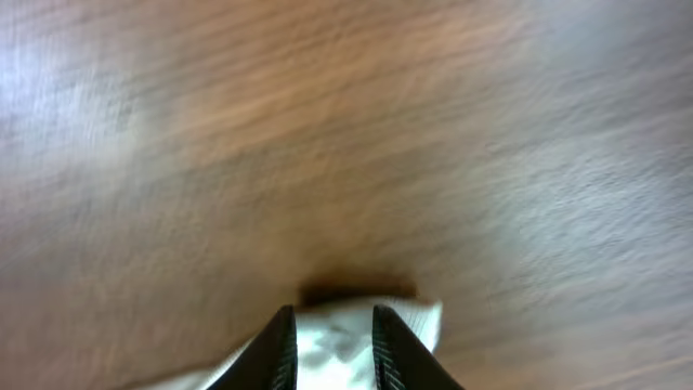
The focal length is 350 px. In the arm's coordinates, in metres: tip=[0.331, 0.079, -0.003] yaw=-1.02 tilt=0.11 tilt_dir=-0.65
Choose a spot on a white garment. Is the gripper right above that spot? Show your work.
White garment: at (332, 326)
Where the gripper would land: (341, 312)
Error right in the image ≈ -0.002 m
Error up in the image ≈ -0.005 m
Image right, in the arm's axes = (cos(yaw), sin(yaw)) = (cos(-1.02), sin(-1.02)) = (0.523, -0.852)
Image up, in the arm's axes = (-sin(yaw), cos(yaw)) = (0.852, 0.523)
Move = error right × image right + error up × image up = -0.002 × (0.523, -0.852) + (-0.005) × (0.852, 0.523) = (-0.005, -0.001) m
New position = tip + move = (0.331, 0.079) + (-0.005, -0.001) = (0.326, 0.078) m
Distance to move = √((-0.005)² + (-0.001)²) = 0.005 m
Lined up (within 0.02 m)? 0.005 < 0.02, so yes
